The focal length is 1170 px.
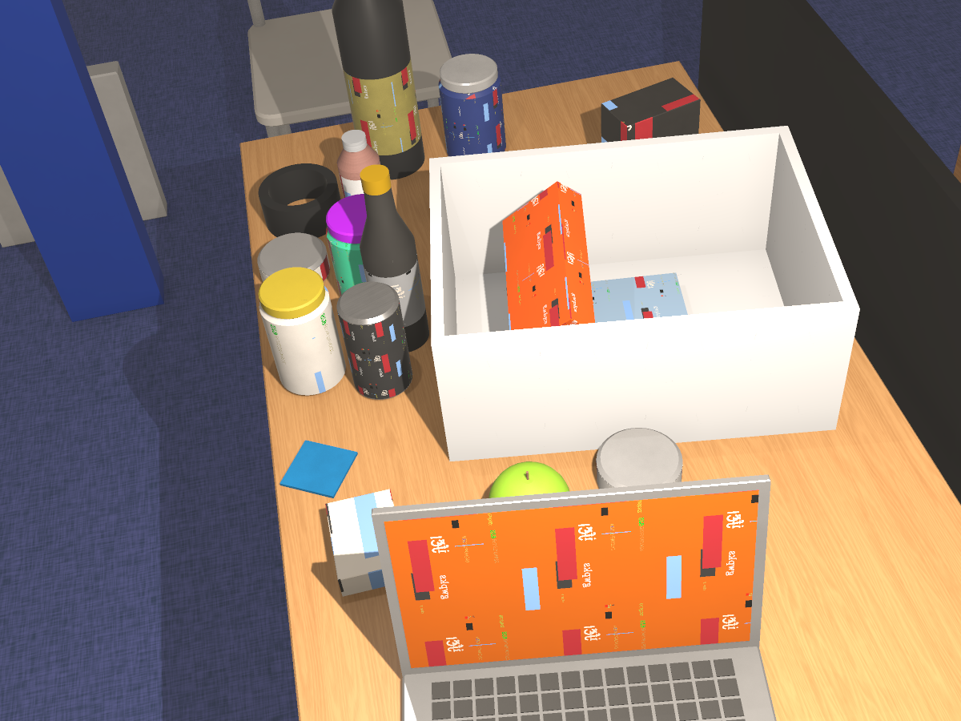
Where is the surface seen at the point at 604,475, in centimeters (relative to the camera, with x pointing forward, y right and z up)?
(114.5, 12.1, -11.3)

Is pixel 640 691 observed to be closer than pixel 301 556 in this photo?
Yes

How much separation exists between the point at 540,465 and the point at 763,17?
69.8cm

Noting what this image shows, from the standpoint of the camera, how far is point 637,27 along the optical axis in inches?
136.19

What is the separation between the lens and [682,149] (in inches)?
51.06

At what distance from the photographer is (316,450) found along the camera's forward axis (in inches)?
48.75

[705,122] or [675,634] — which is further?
[705,122]

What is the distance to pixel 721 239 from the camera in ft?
4.566

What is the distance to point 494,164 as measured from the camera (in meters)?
1.302

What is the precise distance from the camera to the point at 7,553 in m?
2.278

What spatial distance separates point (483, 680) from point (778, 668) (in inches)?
10.18

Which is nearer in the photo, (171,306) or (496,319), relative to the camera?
(496,319)

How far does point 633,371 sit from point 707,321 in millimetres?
89

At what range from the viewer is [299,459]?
1.232m

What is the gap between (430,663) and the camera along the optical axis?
1.025m

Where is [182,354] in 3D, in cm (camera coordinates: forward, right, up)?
(263.3, -67.1, 1.4)

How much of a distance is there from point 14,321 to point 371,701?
2038 millimetres
